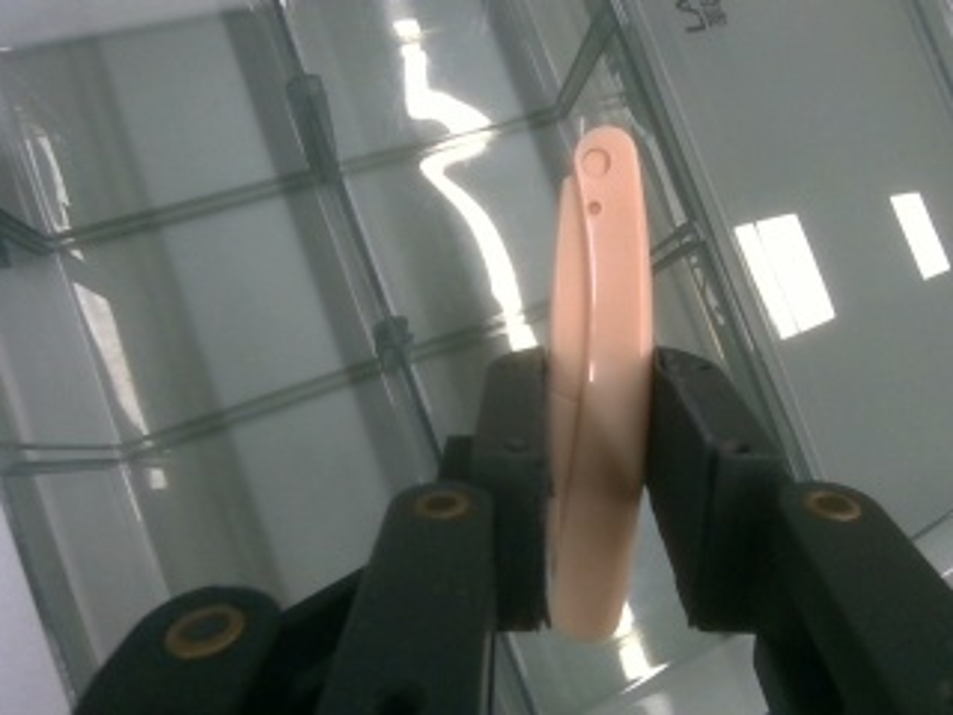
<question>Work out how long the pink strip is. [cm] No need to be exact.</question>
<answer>7</answer>
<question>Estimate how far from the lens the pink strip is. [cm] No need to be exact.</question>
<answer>9</answer>
